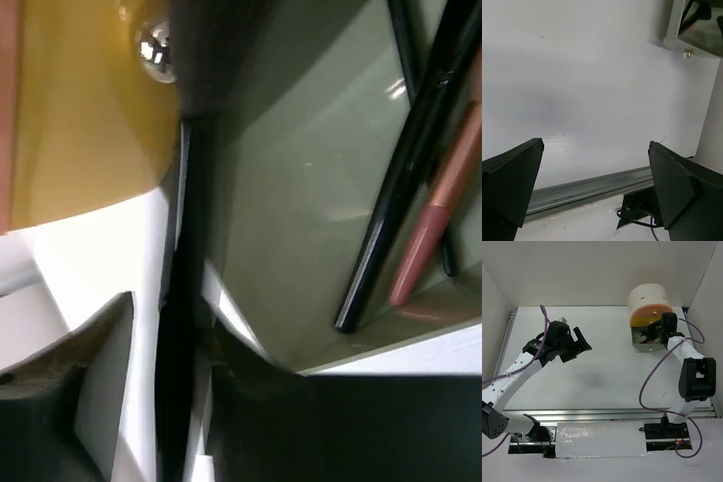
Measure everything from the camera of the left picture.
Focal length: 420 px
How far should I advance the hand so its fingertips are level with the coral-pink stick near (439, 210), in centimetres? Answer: Roughly 4.0 centimetres.
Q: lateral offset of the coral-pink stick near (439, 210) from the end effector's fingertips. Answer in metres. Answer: Right: 0.111 metres.
